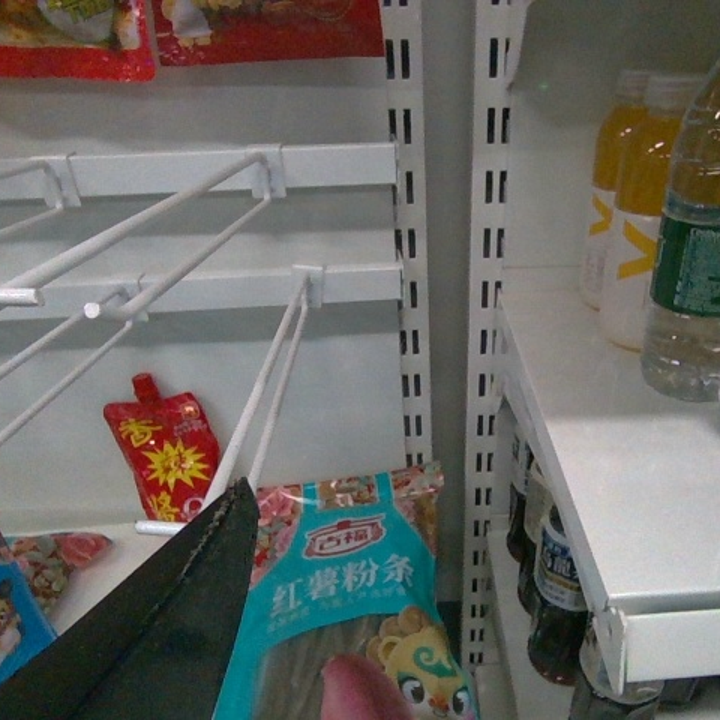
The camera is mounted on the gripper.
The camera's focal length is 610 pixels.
Please report the left/right offset of the teal snack pack @ <351, 602> from the gripper.
[A] left 0.085 m [B] right 0.085 m
[A]
Along the approach vector, what's the offset from the TCP to the teal snack pack @ <351, 602>?
[A] 0.252 m [B] 0.157 m
[A]
On the wrist camera, does the arm need to shift up or down to be pointed dead at the teal snack pack @ <351, 602>?
[A] down [B] up
[A]
